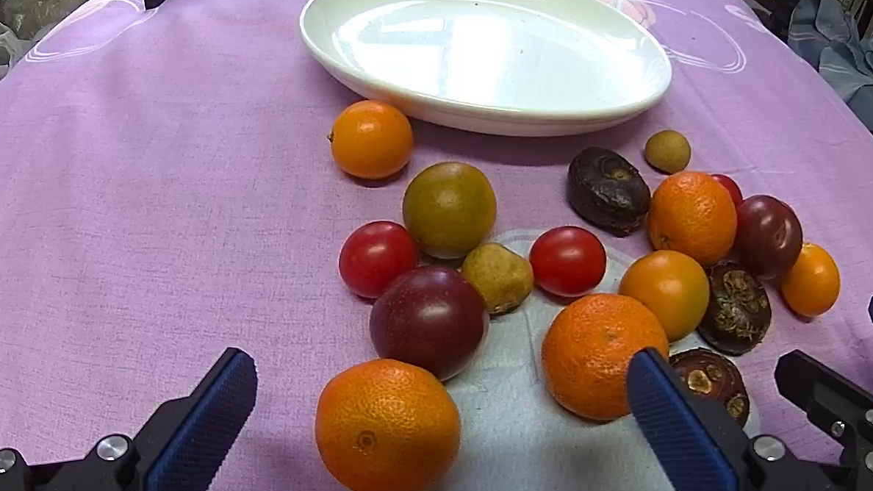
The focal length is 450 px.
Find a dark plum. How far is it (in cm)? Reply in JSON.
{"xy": [429, 319], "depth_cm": 13.3}
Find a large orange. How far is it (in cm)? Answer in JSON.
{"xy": [386, 425], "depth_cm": 10.9}
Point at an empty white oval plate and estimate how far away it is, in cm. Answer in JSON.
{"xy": [482, 45], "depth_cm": 30.5}
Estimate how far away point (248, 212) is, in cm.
19.6
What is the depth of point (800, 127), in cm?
29.6
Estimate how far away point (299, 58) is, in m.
0.287
